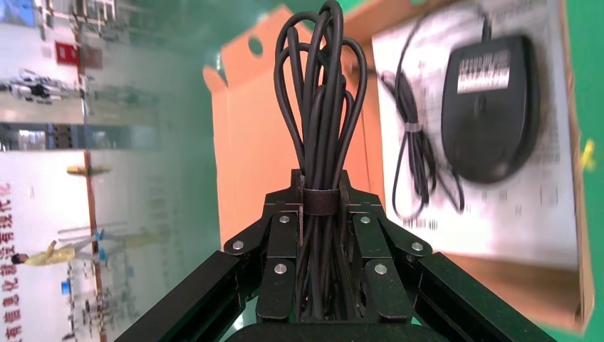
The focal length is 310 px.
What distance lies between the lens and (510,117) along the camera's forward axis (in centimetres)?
21.0

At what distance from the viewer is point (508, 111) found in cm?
21.1

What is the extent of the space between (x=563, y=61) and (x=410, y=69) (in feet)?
0.355

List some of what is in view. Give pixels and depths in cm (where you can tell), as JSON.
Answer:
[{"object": "mouse", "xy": [488, 107], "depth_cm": 22.1}, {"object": "cable", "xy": [320, 107]}]

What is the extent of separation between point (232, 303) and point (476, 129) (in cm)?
21.1

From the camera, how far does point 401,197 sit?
0.292 metres

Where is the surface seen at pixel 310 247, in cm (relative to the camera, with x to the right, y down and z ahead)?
(0.4, 3.5, 14.9)

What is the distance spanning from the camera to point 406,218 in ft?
0.949

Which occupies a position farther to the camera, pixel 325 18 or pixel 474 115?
pixel 474 115

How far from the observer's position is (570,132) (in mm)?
197

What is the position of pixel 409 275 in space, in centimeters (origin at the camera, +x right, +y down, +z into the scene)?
(3.7, 3.5, 10.7)

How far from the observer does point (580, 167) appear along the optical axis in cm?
19.4

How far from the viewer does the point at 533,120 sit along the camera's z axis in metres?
0.205

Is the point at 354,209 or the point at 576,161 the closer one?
the point at 354,209

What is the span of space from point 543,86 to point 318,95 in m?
0.169

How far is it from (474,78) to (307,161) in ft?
0.537

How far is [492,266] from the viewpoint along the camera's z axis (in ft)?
0.778
